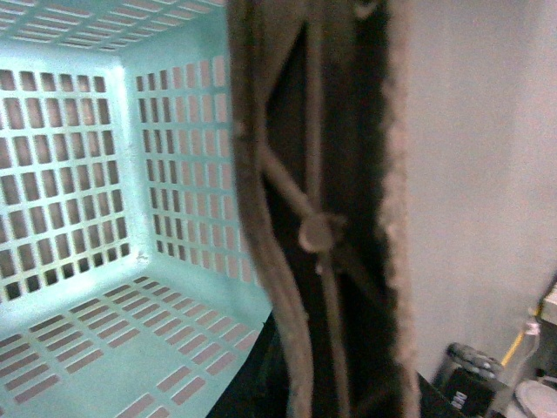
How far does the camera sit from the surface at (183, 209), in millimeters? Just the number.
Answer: 311
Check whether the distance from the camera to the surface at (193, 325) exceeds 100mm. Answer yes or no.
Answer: yes
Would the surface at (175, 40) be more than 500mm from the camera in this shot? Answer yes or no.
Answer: no
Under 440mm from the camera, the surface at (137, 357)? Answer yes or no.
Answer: yes
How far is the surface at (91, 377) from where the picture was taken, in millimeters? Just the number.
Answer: 235
